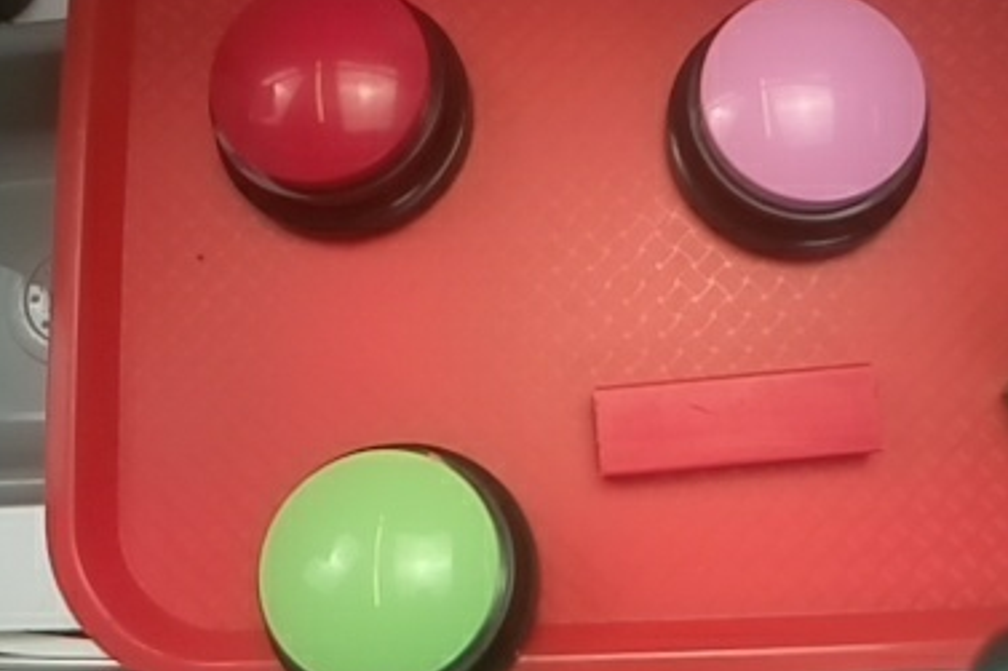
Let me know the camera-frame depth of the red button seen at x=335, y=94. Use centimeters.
26.9 cm.
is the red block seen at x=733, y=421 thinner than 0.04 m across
Yes.
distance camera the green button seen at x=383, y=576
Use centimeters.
24.1 cm.
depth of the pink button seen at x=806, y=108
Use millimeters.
268 mm.
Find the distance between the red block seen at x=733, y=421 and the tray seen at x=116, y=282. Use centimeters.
21.6 cm.
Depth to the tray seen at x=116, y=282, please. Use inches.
11.6 in.
